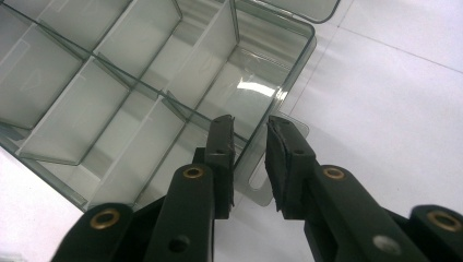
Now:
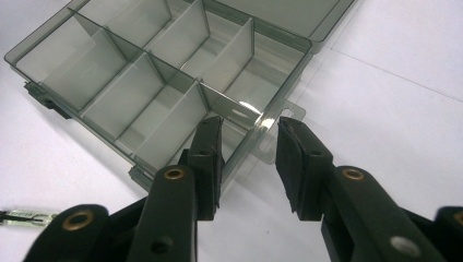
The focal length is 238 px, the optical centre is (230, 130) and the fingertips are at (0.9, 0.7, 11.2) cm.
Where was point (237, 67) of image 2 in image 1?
[218, 61]
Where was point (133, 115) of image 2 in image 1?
[97, 130]
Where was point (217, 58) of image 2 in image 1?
[192, 53]
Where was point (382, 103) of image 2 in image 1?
[405, 98]
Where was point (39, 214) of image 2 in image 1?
out of view
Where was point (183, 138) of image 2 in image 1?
[159, 158]
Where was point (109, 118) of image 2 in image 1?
[67, 136]
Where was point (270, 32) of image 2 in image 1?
[257, 10]
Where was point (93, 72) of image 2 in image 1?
[38, 80]
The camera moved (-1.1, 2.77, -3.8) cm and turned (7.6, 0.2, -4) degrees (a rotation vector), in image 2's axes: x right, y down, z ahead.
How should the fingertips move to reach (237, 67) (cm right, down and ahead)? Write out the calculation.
Same point in image 1: (218, 61)
Lens distortion: small
Without the rotation = (218, 61) rotated by (-7.6, -0.2, 4) degrees = (221, 93)
Disparity in y = 93 − 67 = 26 px
Pixels from centre = 93 − 130 = -37 px
Depth = (focal length × move down − pixels from centre × move ahead) / disparity = (238 × 2.77 − (-37) × (-3.8)) / 26 = (659.26 − 140.6) / 26 = 518.66 / 26 = 19.9 cm
Right of the camera = (x − centre x) × depth / focal length = (237 − 230) × 19.9 / 238 = 0.6 cm
Down from the camera = (y − centre y) × depth / focal length = (67 − 130) × 19.9 / 238 = -5.3 cm
From the fingertips = (right, down, depth) − fingertips = (0.6, -5.3, 19.9) − (0.9, 0.7, 11.2) = (-0.3, -6.0, 8.7) cm
Between the fingers? no
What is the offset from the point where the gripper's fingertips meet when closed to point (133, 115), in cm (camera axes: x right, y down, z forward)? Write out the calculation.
Same point in image 1: (97, 130)
Lens distortion: small
Without the rotation = (97, 130) rotated by (-7.6, -0.2, 4) degrees = (94, 152)
Disparity in x = 94 − 133 = -39 px
Pixels from centre = 94 − 230 = -136 px
Depth = (focal length × move right − pixels from centre × move ahead) / disparity = (238 × (-1.1) − (-136) × (-3.8)) / (-39) = (-261.8 − 516.8) / (-39) = -778.6 / (-39) = 20.0 cm
Right of the camera = (x − centre x) × depth / focal length = (133 − 230) × 20.0 / 238 = -8.2 cm
Down from the camera = (y − centre y) × depth / focal length = (115 − 130) × 20.0 / 238 = -1.3 cm
From the fingertips = (right, down, depth) − fingertips = (-8.2, -1.3, 20.0) − (0.9, 0.7, 11.2) = (-9.1, -2.0, 8.8) cm
Between the fingers? no
